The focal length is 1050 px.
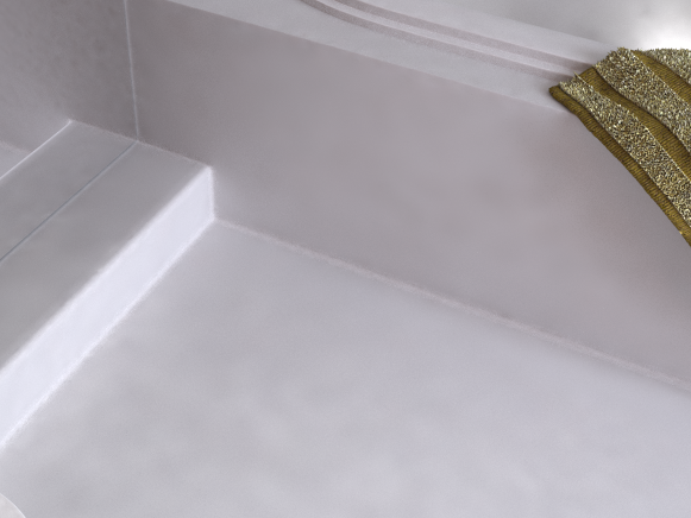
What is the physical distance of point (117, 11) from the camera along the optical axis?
1.80 m

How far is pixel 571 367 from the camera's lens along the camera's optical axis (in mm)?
1793

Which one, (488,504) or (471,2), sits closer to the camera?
(488,504)

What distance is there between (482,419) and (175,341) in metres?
0.53

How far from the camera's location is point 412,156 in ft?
5.71

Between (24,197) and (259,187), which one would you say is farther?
(259,187)

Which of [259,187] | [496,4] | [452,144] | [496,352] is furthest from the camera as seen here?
[496,4]

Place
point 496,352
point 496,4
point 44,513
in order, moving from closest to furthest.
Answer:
1. point 44,513
2. point 496,352
3. point 496,4

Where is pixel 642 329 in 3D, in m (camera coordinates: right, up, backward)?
(0.49, -0.12, -1.75)

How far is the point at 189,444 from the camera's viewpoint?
1640 mm

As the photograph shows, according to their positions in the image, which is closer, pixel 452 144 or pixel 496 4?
pixel 452 144

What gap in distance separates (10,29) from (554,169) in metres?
0.86

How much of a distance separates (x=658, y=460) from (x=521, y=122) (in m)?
0.56

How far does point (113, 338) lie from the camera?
1800mm

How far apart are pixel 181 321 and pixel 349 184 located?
0.37 metres

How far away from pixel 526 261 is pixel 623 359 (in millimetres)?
239

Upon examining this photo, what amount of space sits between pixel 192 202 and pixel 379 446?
595 mm

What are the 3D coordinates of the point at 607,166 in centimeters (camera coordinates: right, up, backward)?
(40, 14, -159)

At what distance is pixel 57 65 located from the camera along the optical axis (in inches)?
67.0

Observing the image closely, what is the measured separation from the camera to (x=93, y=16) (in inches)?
68.7

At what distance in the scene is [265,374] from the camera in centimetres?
175

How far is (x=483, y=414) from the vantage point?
171 cm

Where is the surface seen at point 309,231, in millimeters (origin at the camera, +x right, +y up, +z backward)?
(-66, 52, -1952)
